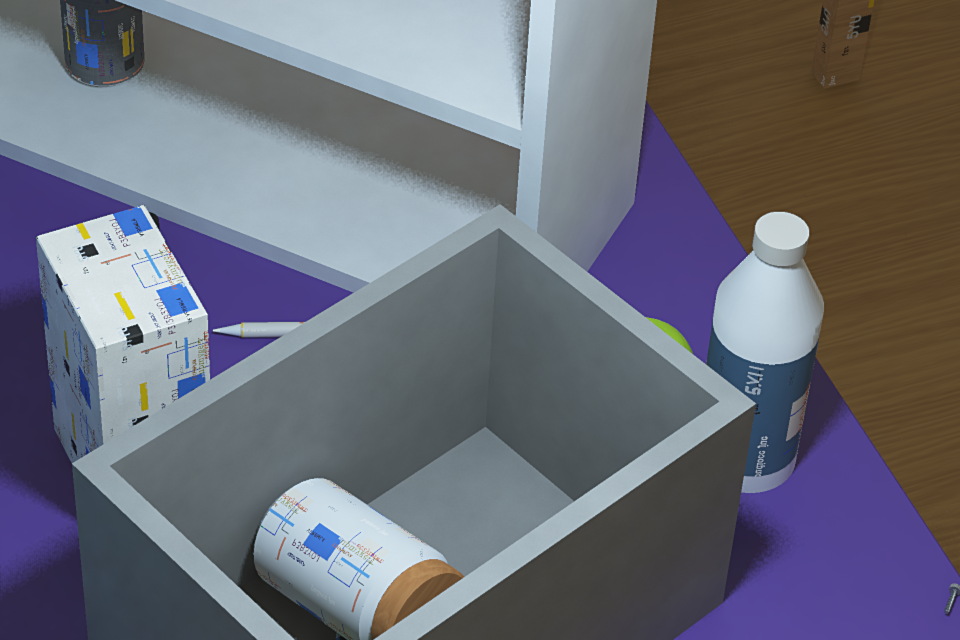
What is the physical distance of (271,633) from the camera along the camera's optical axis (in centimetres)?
138.0

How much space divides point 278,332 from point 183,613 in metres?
0.345

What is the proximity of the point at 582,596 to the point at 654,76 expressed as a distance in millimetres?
1737

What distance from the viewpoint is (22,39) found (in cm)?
191.7

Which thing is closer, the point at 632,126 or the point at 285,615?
the point at 285,615

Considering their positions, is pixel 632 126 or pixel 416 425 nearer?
pixel 416 425

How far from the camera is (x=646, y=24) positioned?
1726 mm

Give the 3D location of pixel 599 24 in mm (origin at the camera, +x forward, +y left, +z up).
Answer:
(1635, -69, 171)

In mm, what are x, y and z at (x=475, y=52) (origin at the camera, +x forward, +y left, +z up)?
(1667, 3, 158)

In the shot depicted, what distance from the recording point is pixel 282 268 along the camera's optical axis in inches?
70.69

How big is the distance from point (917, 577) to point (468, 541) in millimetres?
262

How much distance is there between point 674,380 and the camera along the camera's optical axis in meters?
1.524

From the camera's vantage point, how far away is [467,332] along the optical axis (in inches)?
64.04

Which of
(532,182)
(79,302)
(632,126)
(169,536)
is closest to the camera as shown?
(169,536)

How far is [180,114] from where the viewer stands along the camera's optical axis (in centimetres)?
187.1

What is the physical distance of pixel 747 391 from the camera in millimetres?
1620

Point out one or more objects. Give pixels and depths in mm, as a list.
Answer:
- bottle (770, 343): 1589 mm

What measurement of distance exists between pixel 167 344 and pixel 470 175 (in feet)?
1.177
